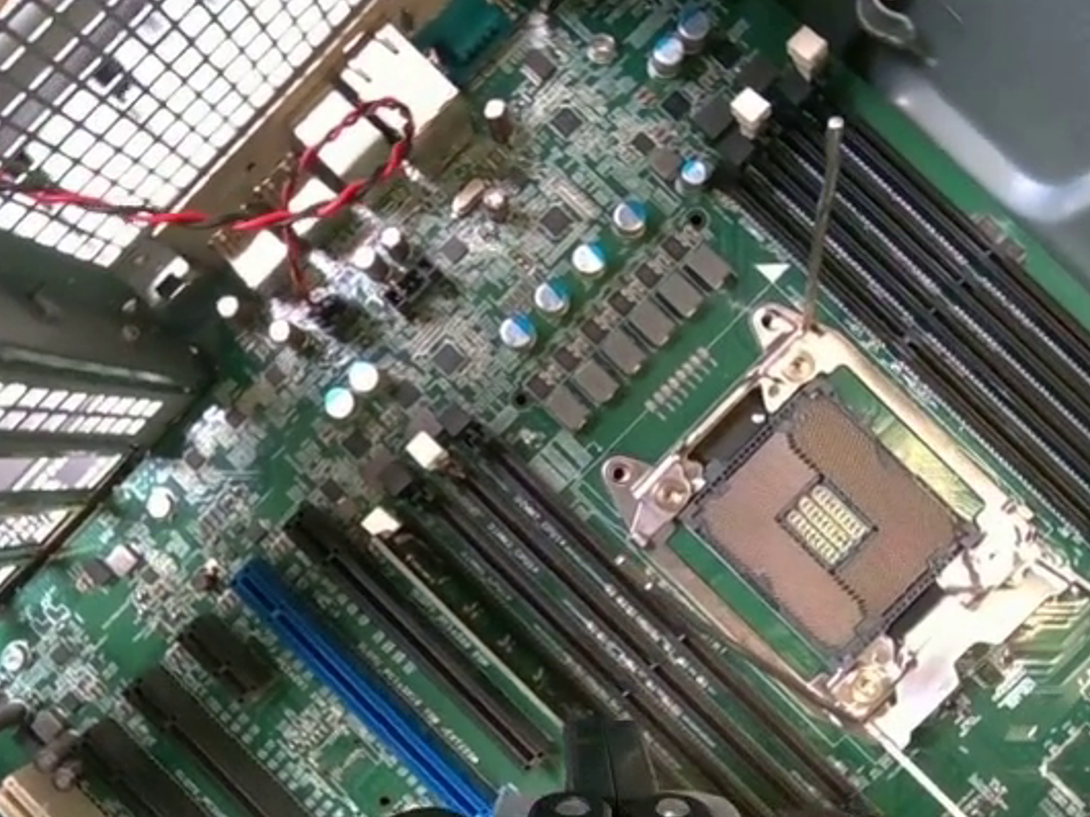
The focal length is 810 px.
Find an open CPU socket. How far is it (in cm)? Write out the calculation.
Location: (832, 528)
Edge pixels: (759, 600), (936, 423)
Size in the image = √((936 − 759)² + (600 − 423)²) = 250 px
True size ≈ 6.5 cm
Distance = focal length × true size / size in the image = 810 × 6.5 / 250 = 21.1 cm
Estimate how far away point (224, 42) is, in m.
0.16
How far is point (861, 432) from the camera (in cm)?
20.9
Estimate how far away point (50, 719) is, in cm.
21.8
